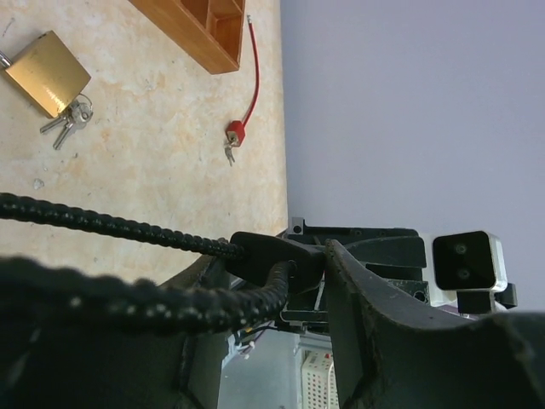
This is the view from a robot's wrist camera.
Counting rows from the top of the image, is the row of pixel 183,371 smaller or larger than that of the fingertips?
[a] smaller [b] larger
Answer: [b] larger
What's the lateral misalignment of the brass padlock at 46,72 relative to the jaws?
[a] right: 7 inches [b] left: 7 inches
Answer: [b] left: 7 inches
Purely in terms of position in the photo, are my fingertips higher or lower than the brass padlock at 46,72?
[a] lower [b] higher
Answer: [a] lower
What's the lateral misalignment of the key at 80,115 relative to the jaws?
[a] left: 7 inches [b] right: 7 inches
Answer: [a] left: 7 inches
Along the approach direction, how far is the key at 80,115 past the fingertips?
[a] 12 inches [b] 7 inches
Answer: [b] 7 inches
